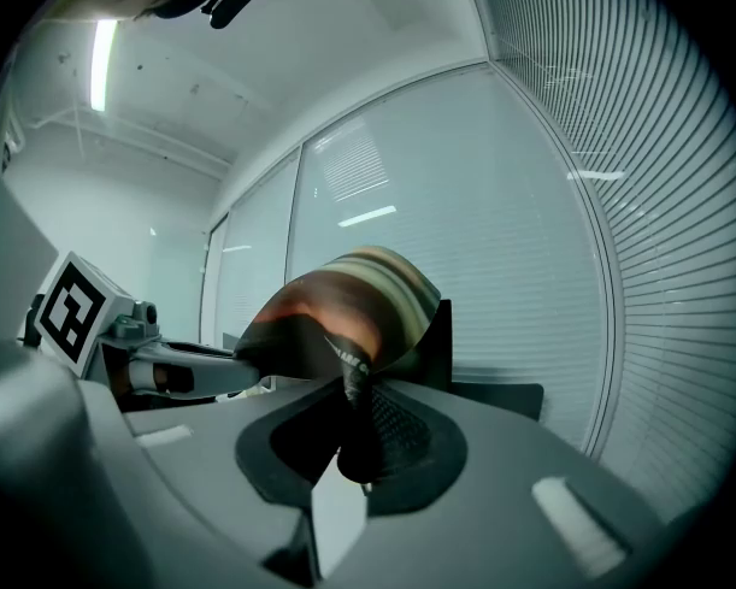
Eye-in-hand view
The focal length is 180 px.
Distance of pixel column 324, row 158 from the lens? Use centimetres. 83.7cm
Tell me the distance from the viewpoint to pixel column 495, row 199. Use centimetres. 44.1cm
Does pixel column 357, row 222 fall at a range of less than 130cm from the camera? Write 1 for yes and 0 for no. 1
How far is pixel column 486, row 202 from where the picture was taken? Use centimetres. 45.6cm
Give an estimate of the distance between pixel column 325, row 204 and pixel column 324, row 158. Use centimetres. 32.5cm
